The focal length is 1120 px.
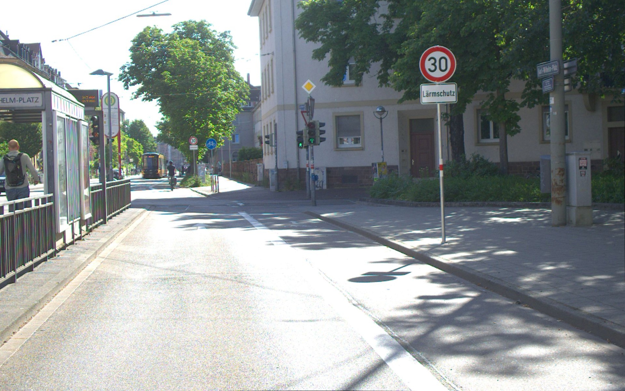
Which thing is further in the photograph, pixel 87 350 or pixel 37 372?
pixel 87 350

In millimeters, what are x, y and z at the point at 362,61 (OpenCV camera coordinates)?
(2472, -6114, 52741)

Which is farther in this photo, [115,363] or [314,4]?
[314,4]

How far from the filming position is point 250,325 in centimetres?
1013

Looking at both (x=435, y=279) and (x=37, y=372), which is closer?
(x=37, y=372)

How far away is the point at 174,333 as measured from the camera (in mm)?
9885

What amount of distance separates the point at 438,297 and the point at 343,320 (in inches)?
81.9

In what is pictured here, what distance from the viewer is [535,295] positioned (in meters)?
11.5

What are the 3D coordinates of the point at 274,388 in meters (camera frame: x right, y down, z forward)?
(-0.24, 1.30, 7.43)

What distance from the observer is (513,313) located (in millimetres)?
10821

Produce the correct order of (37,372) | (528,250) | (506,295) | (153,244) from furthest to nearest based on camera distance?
(153,244)
(528,250)
(506,295)
(37,372)

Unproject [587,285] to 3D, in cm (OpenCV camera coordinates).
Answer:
(296, 100, 1190)

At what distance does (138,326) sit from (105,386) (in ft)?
8.70

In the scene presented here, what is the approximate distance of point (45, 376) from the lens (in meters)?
7.84

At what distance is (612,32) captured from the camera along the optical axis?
2419 cm

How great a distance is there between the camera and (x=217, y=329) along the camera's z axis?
10.0 m

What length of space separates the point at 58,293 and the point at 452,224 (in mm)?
11324

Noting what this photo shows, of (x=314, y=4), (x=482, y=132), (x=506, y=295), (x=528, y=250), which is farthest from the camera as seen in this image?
(x=482, y=132)

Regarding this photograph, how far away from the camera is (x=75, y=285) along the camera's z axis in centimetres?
1367

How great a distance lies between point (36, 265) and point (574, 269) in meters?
6.75

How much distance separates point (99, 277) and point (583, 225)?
369 inches

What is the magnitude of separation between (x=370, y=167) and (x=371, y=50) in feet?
30.4

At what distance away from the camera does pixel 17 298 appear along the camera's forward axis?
1158cm
